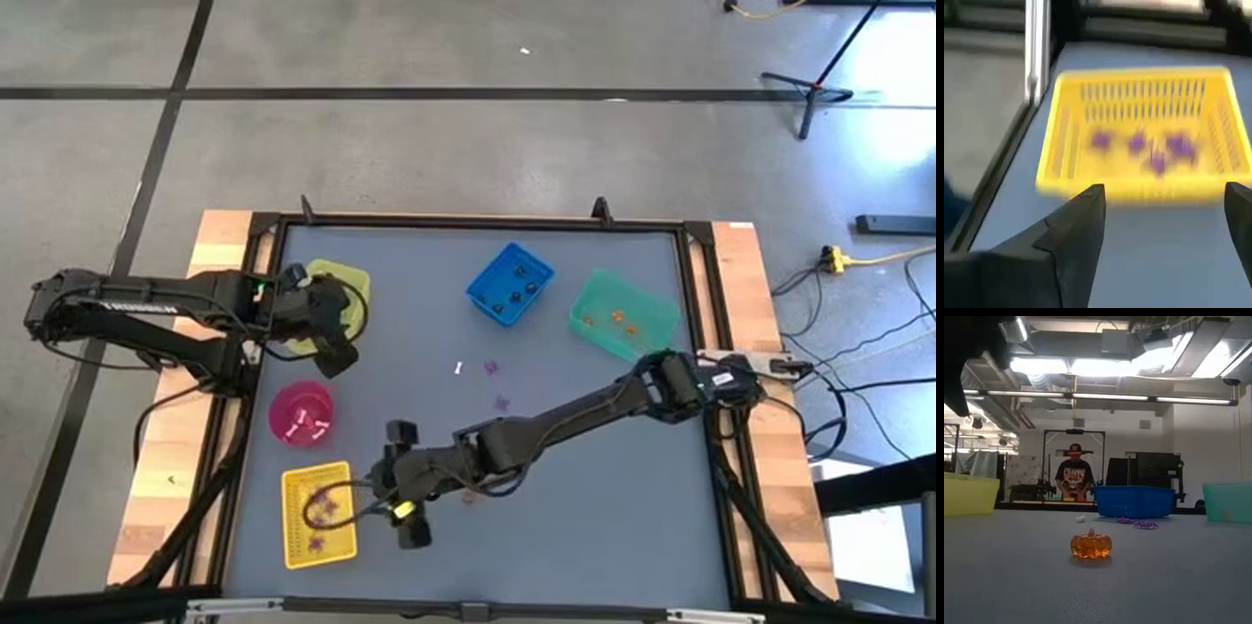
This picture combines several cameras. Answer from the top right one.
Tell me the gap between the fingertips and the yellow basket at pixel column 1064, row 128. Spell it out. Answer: sixteen centimetres
